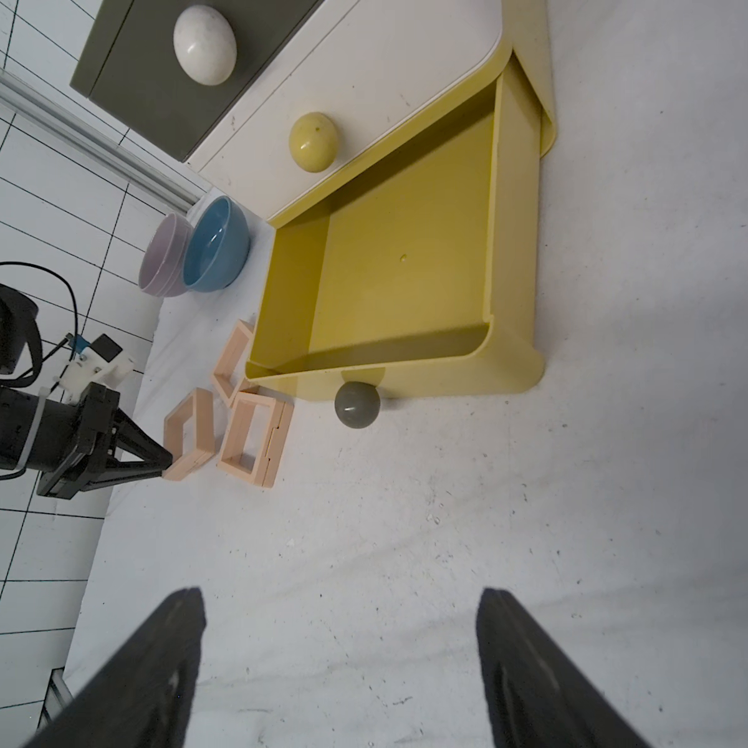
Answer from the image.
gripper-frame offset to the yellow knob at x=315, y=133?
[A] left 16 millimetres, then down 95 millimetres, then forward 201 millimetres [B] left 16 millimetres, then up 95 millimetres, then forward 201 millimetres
[B]
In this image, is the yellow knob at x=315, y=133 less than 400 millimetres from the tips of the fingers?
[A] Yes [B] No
[A]
